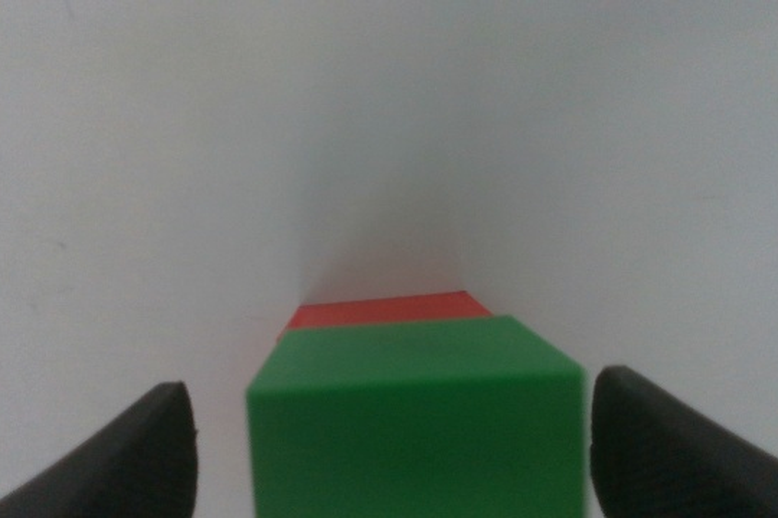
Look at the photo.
1. To aim at the green cube at (415, 417), where should the TCP go, across and up or down? (Unit: inches) Answer in JSON. Count right and up as positive.
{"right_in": 0.0, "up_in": 0.7}
2. Please tell me the depth of the green cube at (415, 417) as seen from the camera. (Unit: inches) Answer in JSON.
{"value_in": 3.6}
